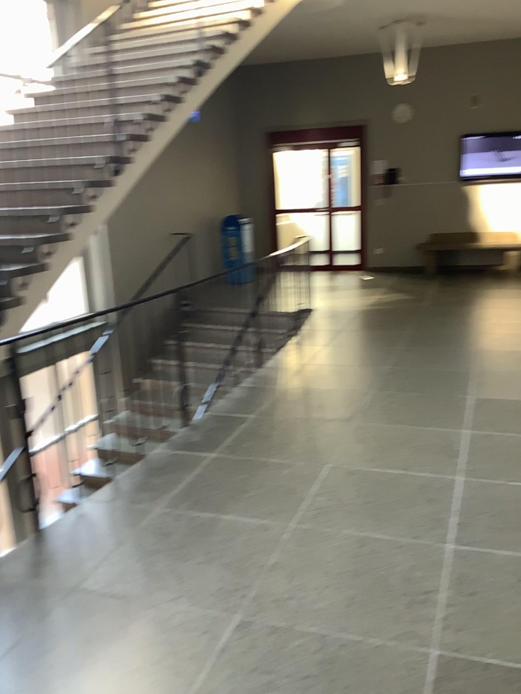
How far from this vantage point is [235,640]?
2.29m

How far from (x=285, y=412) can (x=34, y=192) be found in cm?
229

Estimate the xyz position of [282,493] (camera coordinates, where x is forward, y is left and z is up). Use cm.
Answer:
(336, -11, -74)

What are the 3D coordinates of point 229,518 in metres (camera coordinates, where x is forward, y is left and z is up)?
(3.13, 0.15, -0.80)

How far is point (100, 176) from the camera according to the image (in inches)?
187

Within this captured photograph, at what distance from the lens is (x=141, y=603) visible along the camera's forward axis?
2527 mm

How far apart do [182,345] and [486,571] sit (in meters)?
2.70

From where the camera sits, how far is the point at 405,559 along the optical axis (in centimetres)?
271

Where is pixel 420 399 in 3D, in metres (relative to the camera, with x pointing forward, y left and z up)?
(4.65, -1.12, -0.37)

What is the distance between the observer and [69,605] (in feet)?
8.31

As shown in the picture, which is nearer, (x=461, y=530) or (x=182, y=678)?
(x=182, y=678)

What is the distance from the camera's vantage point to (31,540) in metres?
3.02

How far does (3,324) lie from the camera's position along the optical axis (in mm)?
3780

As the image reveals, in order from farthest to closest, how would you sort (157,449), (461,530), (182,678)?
1. (157,449)
2. (461,530)
3. (182,678)

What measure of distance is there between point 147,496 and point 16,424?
0.76 m

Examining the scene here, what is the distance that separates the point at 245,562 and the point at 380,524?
0.65 meters

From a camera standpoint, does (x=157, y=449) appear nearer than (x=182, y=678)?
No

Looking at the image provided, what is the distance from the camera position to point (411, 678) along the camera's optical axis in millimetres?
2066

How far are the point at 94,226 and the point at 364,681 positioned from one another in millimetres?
3593

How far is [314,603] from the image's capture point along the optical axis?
8.09ft

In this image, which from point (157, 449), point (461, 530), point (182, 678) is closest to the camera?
point (182, 678)

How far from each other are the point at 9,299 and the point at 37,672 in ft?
7.33
